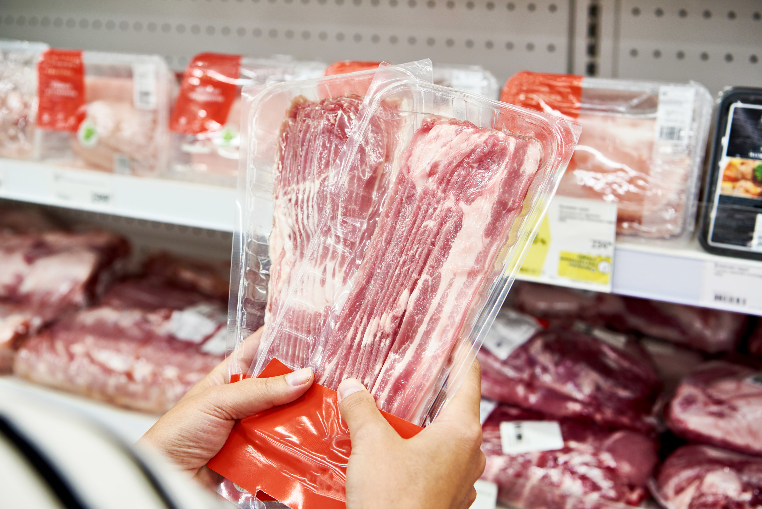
Depth ordering question: the red packaging sleeve at column 206, row 94 in front of the raw red meat cut at column 428, row 260 relative to the camera?
Answer: no
Please estimate how far the red packaging sleeve at column 206, row 94 lies from the yellow price tag at column 584, row 266. Tell me briefly.
Answer: My estimate is 0.55 m.
If I drew a straight line from the packaged chicken breast at column 628, row 145 to the raw red meat cut at column 428, row 260, how long would it be? Tell me briefly.
Answer: roughly 0.33 m
how far apart point column 509, row 55 and point column 637, row 326
Tell me briefly.
Answer: roughly 0.44 m
the depth at point column 637, row 326? Tell me briefly.
Answer: 0.94 m from the camera.
If I'm looking through this camera, how far away is the packaged chicken breast at column 628, row 145? Tell me briefly.
Answer: Maybe 0.72 m.
Which object lies further away from the lens, the yellow price tag at column 584, row 266 or point column 509, row 55? Tell me briefly.
Answer: Point column 509, row 55, I'd say.
i need the depth for point column 272, row 338
Tell me briefly.
Answer: Approximately 0.56 m.
